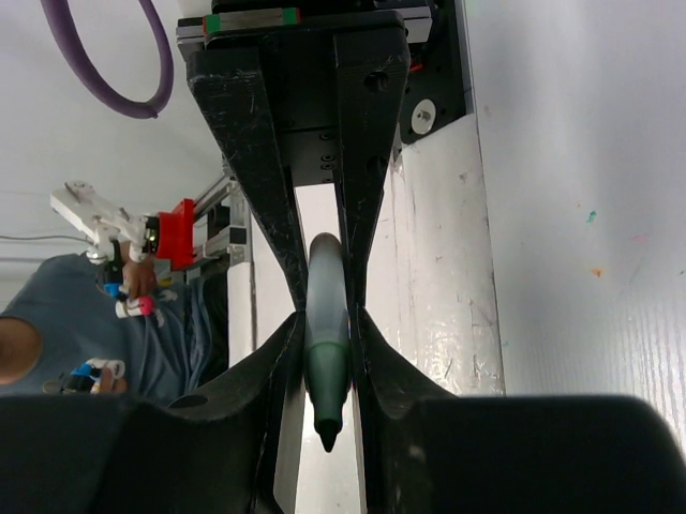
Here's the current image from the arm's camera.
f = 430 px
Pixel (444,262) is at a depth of 34.9 centimetres.
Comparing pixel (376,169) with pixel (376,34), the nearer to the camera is pixel (376,34).
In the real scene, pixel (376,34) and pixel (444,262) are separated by 24.5 centimetres, point to point.
